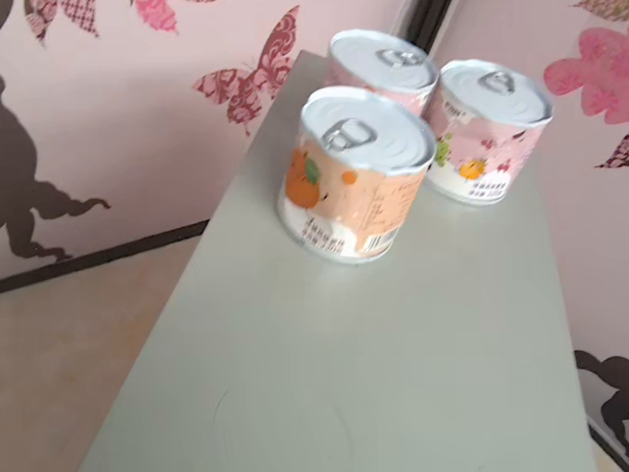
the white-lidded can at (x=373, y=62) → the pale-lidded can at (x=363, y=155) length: 10.6 cm.
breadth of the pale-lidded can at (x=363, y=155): 6.8 cm.
